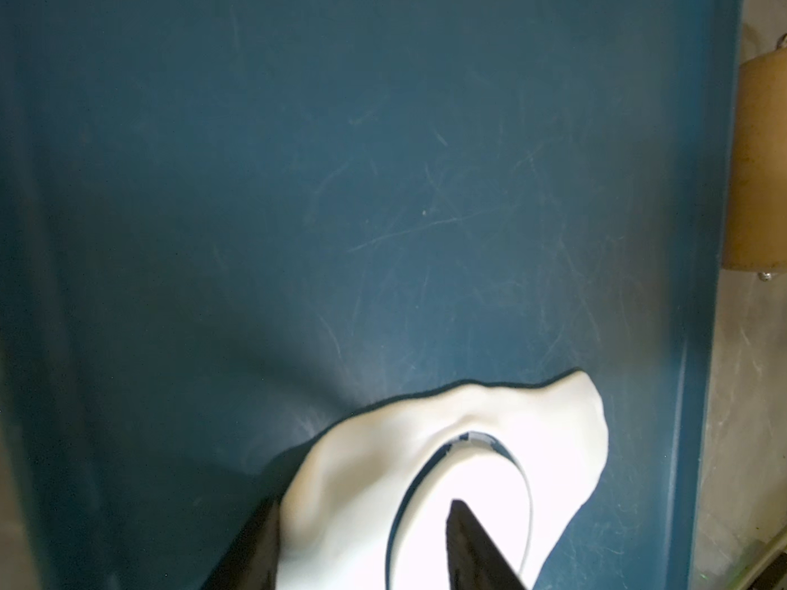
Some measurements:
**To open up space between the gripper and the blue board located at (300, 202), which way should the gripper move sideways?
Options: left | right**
right

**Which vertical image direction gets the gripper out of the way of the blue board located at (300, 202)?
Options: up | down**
down

